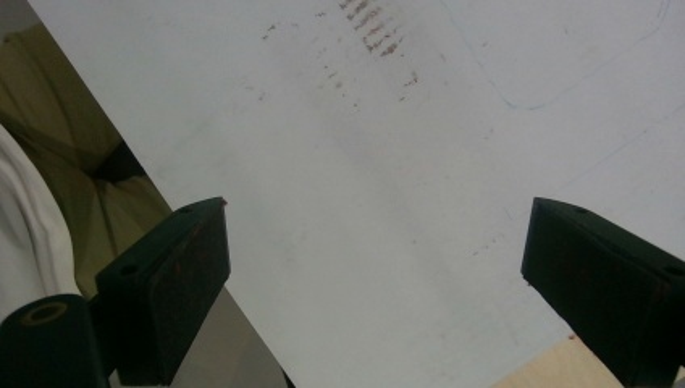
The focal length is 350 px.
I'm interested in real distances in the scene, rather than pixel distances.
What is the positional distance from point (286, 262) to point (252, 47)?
191 mm

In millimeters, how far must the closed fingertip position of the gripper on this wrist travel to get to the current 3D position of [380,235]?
207

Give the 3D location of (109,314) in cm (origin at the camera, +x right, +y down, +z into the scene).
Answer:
(-4.0, 2.1, 6.0)

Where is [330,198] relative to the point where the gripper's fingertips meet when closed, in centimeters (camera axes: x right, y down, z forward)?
(-1.9, -0.3, 20.0)

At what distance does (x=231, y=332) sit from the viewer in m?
1.034

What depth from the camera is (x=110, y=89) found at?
303 mm

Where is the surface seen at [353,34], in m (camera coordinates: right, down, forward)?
(0.010, -0.138, 0.305)

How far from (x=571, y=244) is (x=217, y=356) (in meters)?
1.144

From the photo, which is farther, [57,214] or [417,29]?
[57,214]

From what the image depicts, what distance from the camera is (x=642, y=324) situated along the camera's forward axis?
2.49 inches

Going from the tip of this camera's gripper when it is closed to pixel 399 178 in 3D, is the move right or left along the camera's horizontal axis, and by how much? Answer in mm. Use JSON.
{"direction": "right", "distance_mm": 43}

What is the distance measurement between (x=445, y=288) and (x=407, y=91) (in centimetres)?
18.0

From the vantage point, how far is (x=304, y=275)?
31.6cm

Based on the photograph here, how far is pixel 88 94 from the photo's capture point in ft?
1.408

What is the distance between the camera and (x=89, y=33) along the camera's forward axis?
300mm

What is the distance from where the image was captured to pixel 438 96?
0.310m

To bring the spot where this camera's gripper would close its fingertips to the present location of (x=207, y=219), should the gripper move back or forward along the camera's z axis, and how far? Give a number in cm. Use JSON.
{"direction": "back", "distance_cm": 2.9}

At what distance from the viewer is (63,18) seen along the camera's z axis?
29.9 cm

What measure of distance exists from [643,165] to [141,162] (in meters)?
0.452

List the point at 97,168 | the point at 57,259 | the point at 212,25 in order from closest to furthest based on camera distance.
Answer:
the point at 212,25 < the point at 57,259 < the point at 97,168

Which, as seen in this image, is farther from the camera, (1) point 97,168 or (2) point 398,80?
(1) point 97,168

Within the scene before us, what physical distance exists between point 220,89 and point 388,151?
0.513 feet

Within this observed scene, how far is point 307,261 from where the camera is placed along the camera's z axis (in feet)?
1.035

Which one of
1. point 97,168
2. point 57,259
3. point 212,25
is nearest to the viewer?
point 212,25

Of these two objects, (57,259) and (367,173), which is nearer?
(367,173)

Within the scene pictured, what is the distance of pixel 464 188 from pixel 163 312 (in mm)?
290

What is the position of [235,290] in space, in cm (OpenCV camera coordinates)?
(-9.6, 8.7, 31.5)
